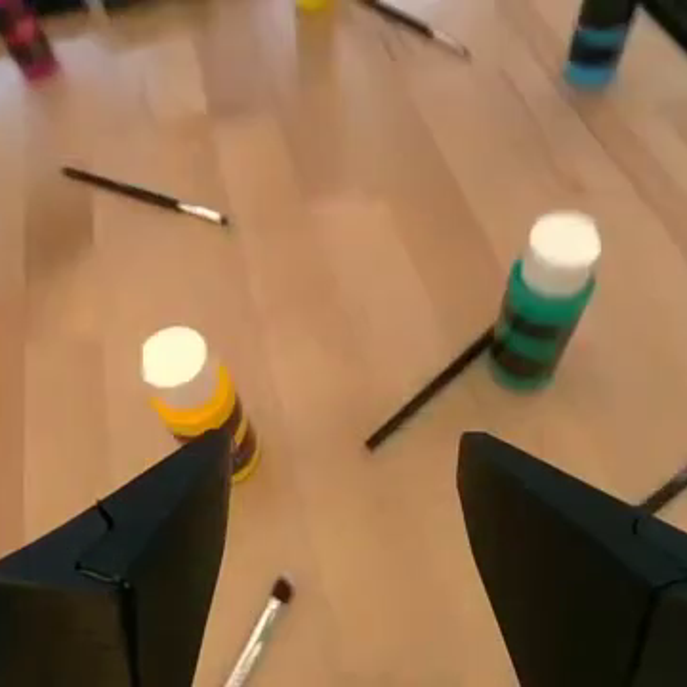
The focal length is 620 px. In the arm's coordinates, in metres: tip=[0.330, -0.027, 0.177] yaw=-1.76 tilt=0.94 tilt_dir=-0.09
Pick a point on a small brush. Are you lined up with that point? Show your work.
Small brush: at (283, 590)
Going straight down, the gripper lands at: (371, 633)
Error right in the image ≈ -0.037 m
Error up in the image ≈ 0.017 m
Image right, in the arm's axes = (cos(yaw), sin(yaw)) = (cos(-1.76), sin(-1.76)) = (-0.188, -0.982)
Image up, in the arm's axes = (-sin(yaw), cos(yaw)) = (0.982, -0.188)
Move = error right · image right + error up · image up = -0.037 · (-0.188, -0.982) + 0.017 · (0.982, -0.188) = (0.024, 0.033) m
New position = tip + move = (0.330, -0.027) + (0.024, 0.033) = (0.354, 0.006) m
Distance to move = √(0.024² + 0.033²) = 0.041 m
Lined up (within 0.02 m)? 0.041 ≥ 0.02, so no
